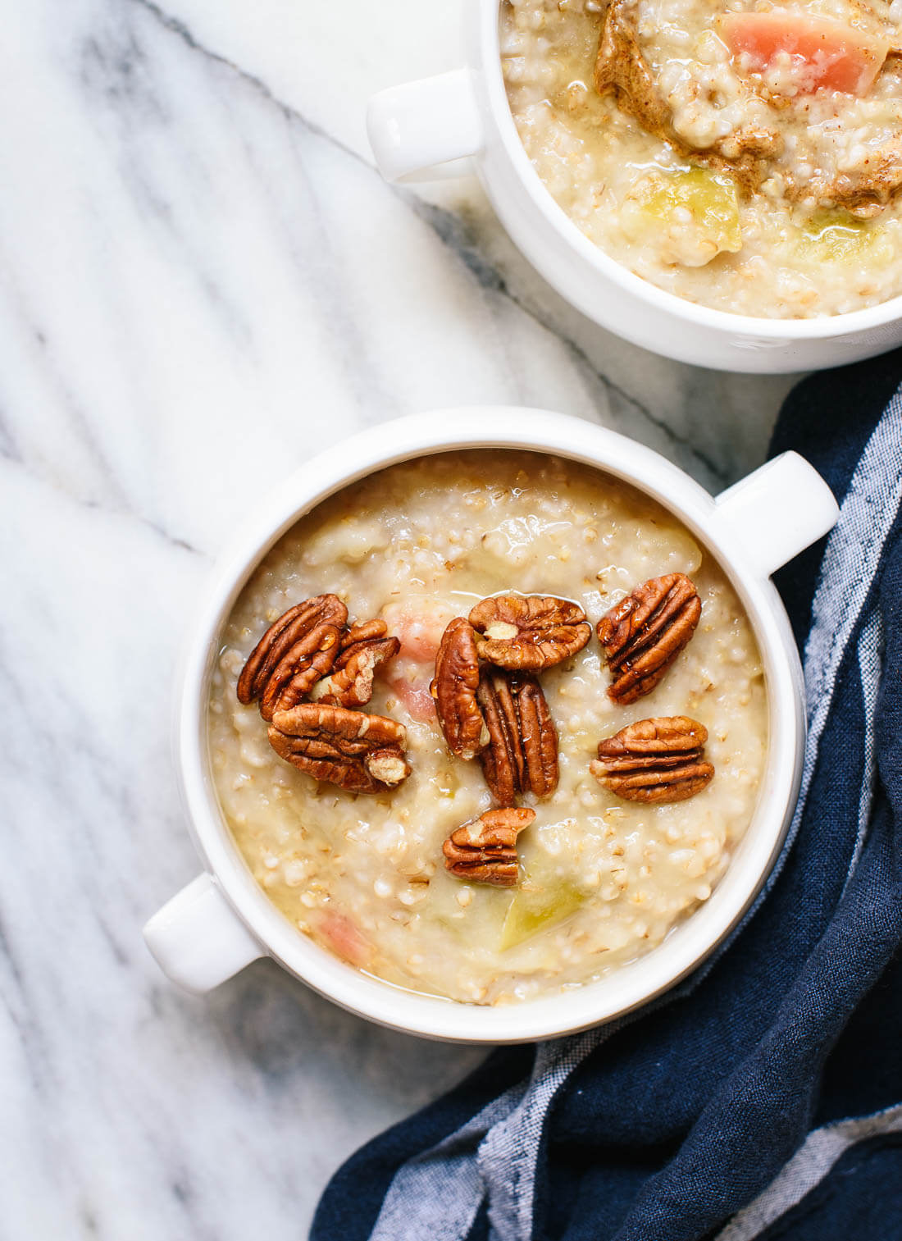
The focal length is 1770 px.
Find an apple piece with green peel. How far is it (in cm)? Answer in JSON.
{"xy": [684, 215], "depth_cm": 35.6}
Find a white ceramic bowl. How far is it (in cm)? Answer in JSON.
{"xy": [744, 556], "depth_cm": 34.9}
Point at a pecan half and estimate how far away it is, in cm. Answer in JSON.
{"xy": [341, 746], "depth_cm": 34.7}
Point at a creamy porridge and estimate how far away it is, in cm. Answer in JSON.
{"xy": [566, 718], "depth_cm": 36.0}
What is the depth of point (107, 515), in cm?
40.4
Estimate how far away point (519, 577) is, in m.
0.36
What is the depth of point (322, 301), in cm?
40.3
